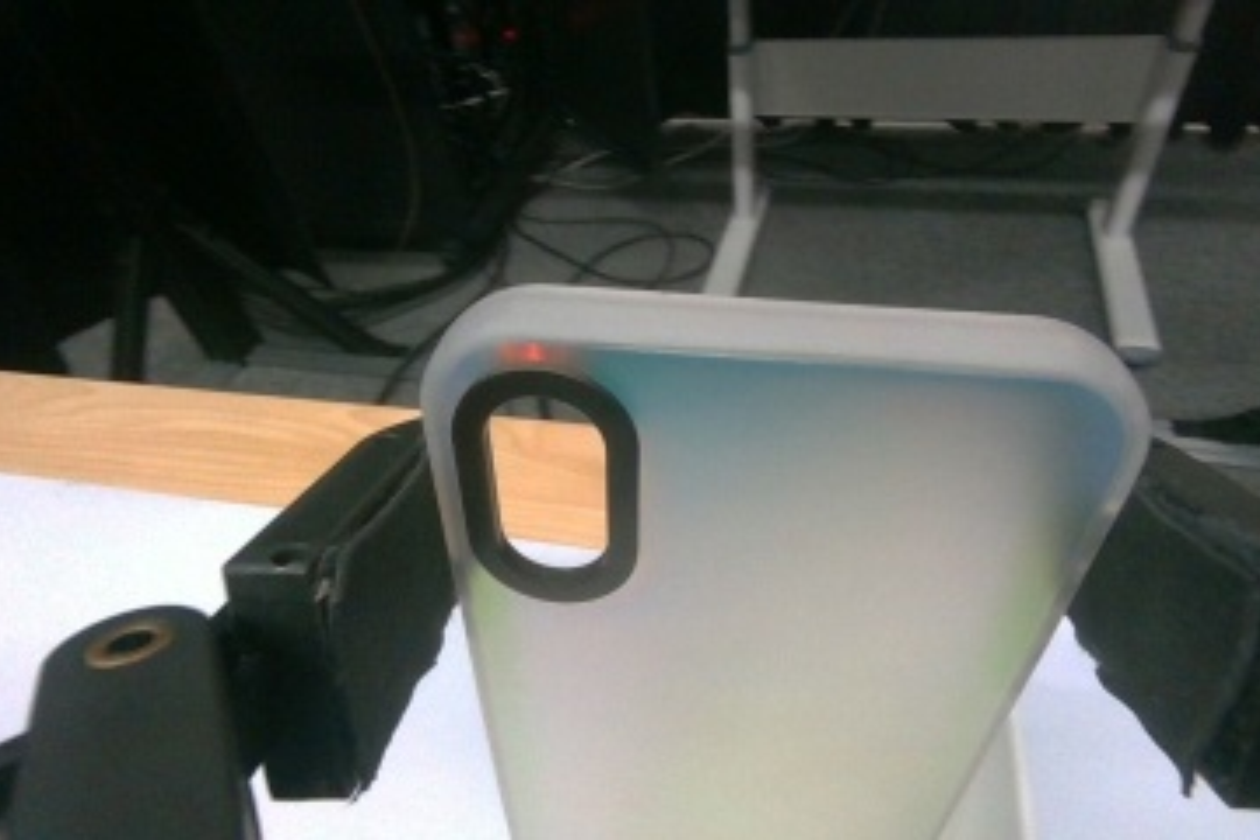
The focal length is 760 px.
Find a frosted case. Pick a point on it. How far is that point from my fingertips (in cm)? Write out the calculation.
Where the fingertips would meet: at (733, 476), depth ~ 11.2 cm
Frosted case: at (775, 593), depth ~ 7.9 cm
Forward = object depth - fingertip depth = 7.9 - 11.2 = -3.3 cm
Right of the fingertips ~ 0.2 cm
Down from the fingertips ~ 1.0 cm
Total distance = sqrt(forward**2 + right**2 + down**2) = sqrt((-3.3)**2 + 0.2**2 + 1.0**2) = 3.5 cm
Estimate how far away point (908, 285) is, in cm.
153.1
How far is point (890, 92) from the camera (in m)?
1.447
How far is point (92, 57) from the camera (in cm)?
115.8
